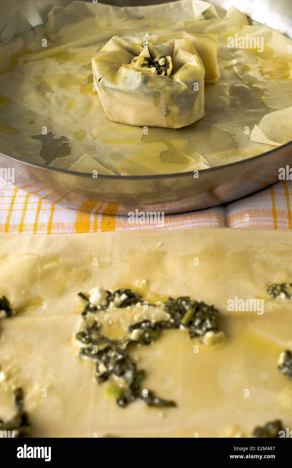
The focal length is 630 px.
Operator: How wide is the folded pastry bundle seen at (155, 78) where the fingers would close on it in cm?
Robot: 10.0 centimetres.
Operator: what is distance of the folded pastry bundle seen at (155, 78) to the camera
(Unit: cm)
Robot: 49.9 centimetres.
